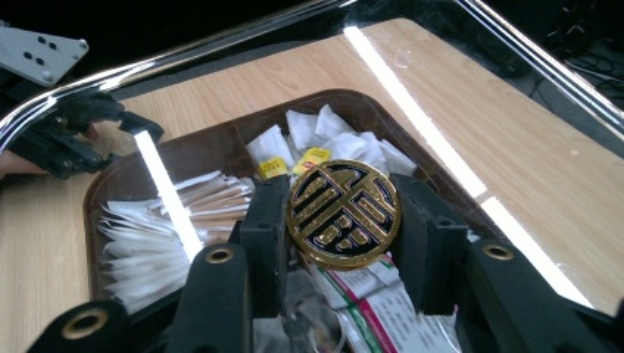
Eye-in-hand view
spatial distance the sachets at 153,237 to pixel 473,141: 0.327 m
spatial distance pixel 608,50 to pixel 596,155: 1.778 m
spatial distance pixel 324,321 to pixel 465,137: 0.270 m
